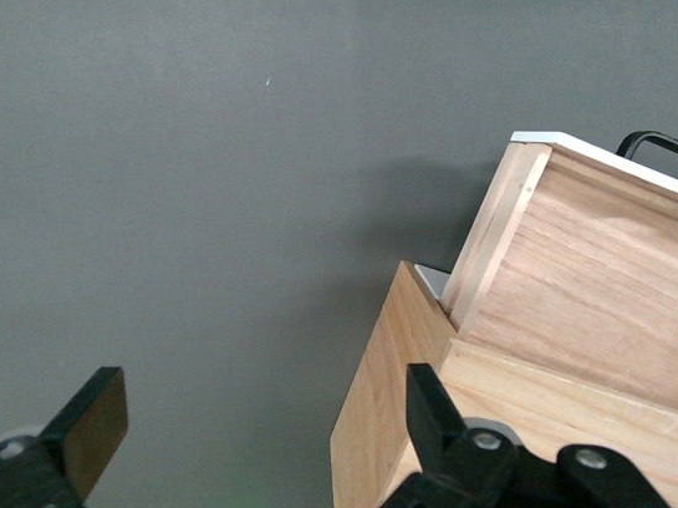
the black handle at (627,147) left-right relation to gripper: Right
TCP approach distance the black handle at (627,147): 24.0 cm
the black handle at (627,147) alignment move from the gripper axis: Right by 28.1 cm, then up by 9.7 cm
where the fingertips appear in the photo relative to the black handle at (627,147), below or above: Below
